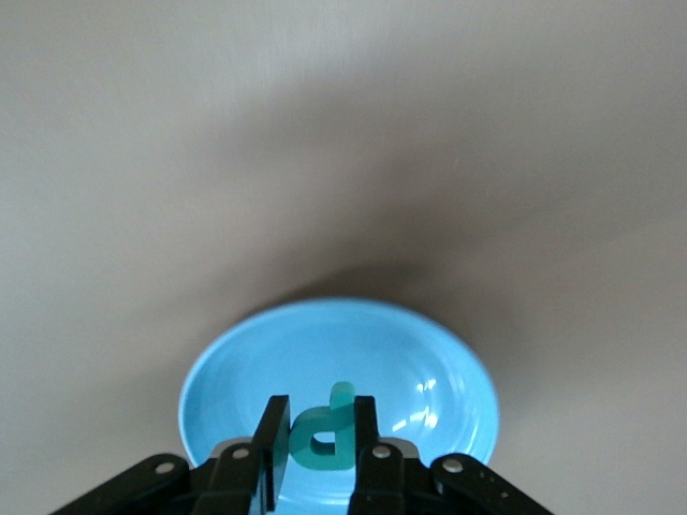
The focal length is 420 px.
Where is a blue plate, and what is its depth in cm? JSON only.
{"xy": [430, 386], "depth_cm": 26.2}
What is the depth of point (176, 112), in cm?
20.4
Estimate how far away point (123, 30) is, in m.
0.190
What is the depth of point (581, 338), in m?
0.258
